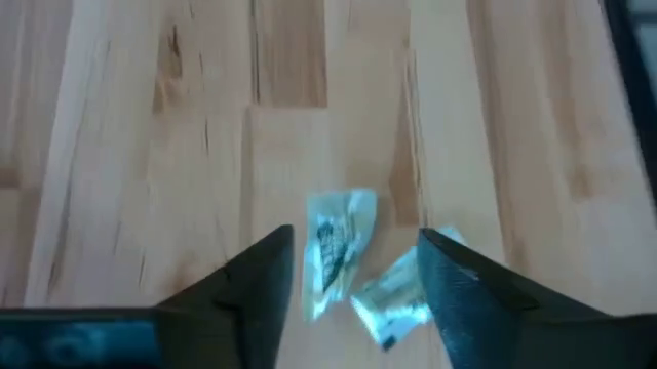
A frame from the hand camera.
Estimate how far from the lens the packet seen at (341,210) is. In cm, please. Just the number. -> 15.8
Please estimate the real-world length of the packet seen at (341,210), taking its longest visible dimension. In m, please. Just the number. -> 0.050
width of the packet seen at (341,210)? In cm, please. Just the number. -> 2.6
